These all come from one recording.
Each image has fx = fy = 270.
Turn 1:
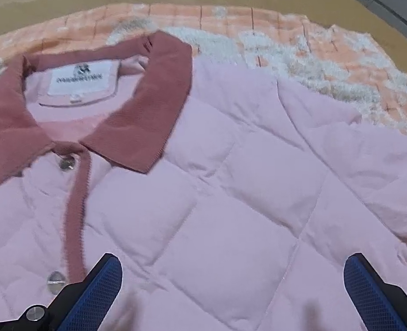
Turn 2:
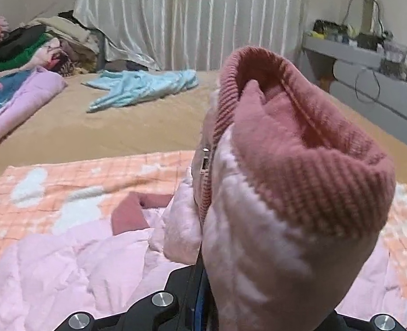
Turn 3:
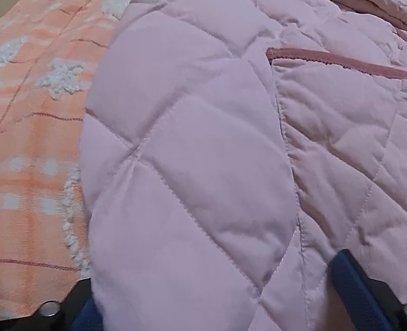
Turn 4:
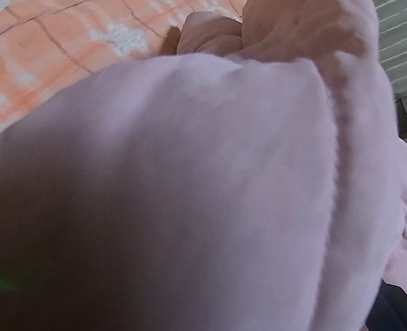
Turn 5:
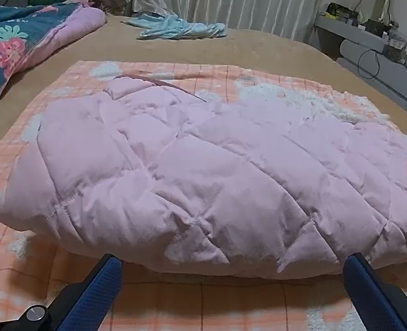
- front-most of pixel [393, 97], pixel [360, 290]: Pixel [360, 290].
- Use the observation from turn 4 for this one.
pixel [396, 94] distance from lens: 219 cm.
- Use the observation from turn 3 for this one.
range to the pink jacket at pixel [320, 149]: 11 cm.
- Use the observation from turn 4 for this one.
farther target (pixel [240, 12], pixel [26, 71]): Pixel [240, 12].
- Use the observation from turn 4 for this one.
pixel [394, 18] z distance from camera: 172 cm.
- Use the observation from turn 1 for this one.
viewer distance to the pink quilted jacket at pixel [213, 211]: 18 cm.
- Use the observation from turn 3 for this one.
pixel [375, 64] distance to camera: 14 cm.
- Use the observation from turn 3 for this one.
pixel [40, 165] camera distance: 11 cm.
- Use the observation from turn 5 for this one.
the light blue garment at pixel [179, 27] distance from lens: 120 cm.
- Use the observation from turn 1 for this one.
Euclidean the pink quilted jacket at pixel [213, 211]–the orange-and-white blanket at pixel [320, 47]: 34 cm.
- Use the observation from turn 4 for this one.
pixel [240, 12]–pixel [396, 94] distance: 273 cm.
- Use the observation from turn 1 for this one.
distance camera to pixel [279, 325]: 13 cm.
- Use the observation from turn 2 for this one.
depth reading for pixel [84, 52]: 191 cm.
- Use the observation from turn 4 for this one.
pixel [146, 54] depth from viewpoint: 17 cm.
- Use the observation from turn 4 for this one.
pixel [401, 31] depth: 177 cm.
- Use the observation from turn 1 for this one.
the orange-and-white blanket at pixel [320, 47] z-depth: 37 cm.
